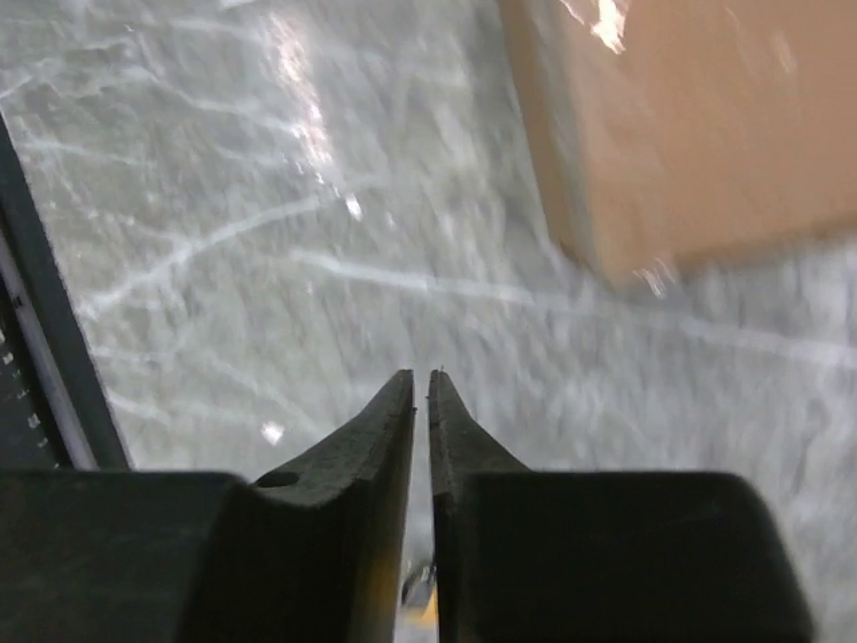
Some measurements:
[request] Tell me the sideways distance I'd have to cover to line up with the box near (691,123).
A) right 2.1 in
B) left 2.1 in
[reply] A
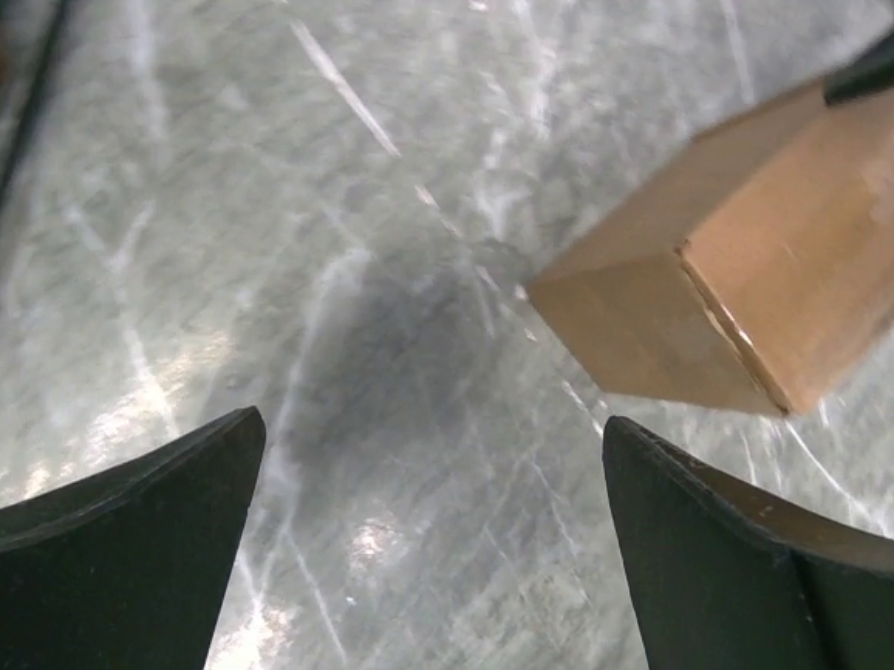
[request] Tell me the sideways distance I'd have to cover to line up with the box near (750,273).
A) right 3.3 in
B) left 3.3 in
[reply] A
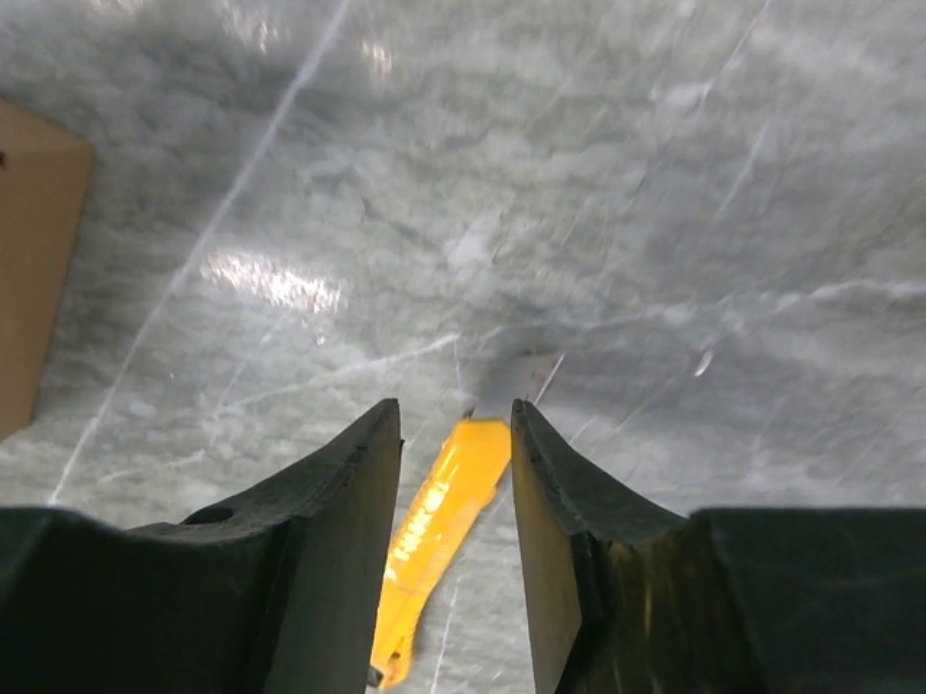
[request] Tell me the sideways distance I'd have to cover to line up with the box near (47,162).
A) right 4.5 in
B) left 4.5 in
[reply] B
